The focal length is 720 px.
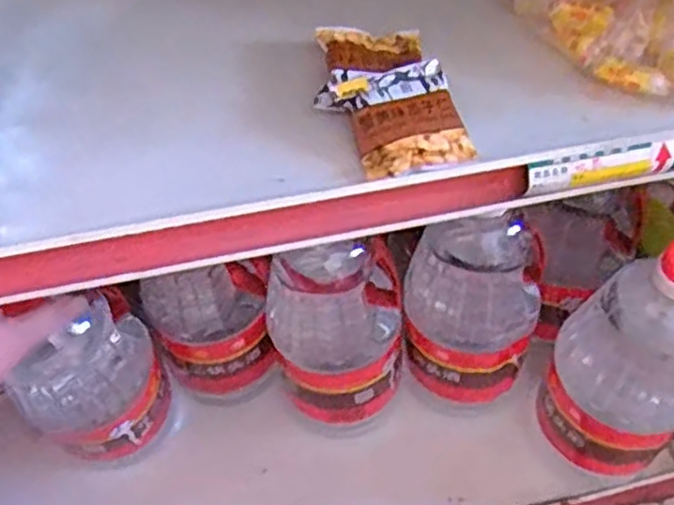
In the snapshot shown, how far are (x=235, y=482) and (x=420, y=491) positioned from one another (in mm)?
175

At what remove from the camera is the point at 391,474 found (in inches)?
26.46

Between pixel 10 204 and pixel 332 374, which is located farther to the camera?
pixel 332 374

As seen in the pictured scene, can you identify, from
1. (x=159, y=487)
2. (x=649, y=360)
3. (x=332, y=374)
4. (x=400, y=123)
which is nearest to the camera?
(x=400, y=123)

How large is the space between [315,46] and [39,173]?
18.9 centimetres

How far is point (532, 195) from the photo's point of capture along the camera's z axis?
16.54 inches

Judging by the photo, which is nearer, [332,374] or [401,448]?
[332,374]

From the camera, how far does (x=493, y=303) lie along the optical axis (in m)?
0.583

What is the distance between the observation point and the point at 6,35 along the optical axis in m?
0.499

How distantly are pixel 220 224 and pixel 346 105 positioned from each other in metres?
0.103

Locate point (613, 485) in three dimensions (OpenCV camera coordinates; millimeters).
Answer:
(252, 213, 652)

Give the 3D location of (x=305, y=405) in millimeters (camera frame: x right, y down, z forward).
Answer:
(-28, 139, 648)

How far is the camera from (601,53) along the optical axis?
0.446 metres

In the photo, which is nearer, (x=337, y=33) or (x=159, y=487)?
(x=337, y=33)

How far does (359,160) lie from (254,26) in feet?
0.481

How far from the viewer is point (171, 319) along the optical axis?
0.629 meters

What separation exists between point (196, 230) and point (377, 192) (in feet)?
0.336

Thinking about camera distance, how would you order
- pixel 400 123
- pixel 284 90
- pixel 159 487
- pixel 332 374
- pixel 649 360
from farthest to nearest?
pixel 159 487 > pixel 332 374 > pixel 649 360 > pixel 284 90 > pixel 400 123

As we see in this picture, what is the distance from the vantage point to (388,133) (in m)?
0.407

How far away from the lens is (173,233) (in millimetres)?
390

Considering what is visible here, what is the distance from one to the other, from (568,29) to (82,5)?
1.119 ft

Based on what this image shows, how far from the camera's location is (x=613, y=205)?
1.925 ft

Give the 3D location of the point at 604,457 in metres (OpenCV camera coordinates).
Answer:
(0.225, 0.173, 0.601)
